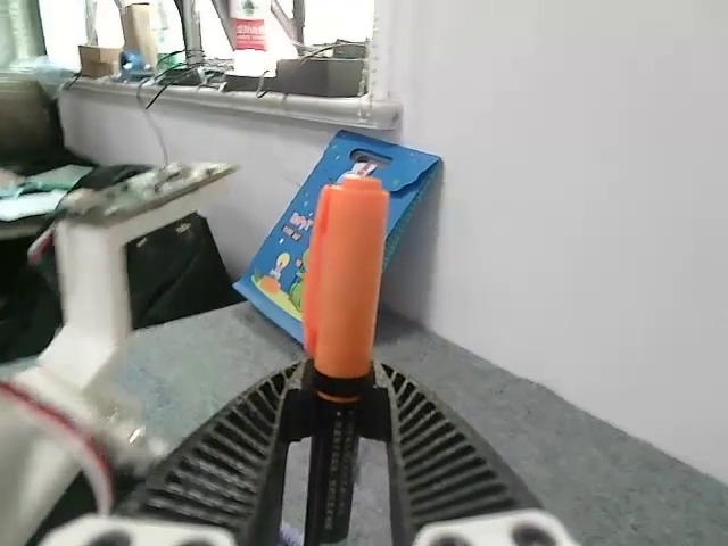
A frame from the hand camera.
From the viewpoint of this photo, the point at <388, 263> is 69.1 cm away.
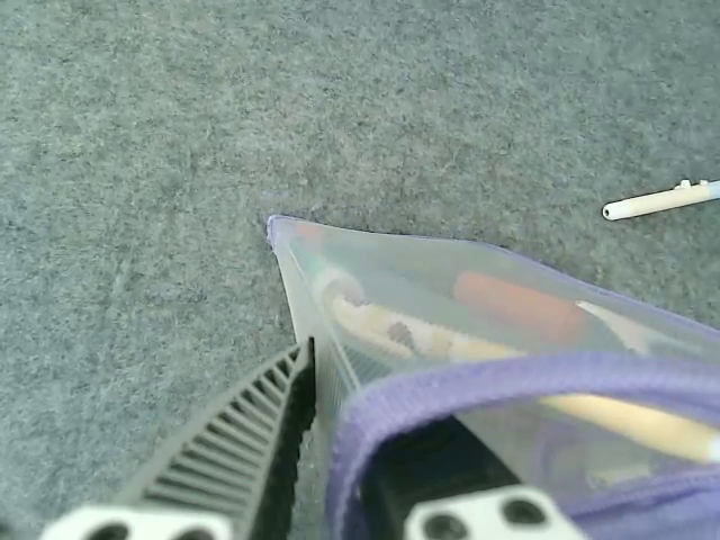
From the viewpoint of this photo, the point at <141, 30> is 30.1 cm away.
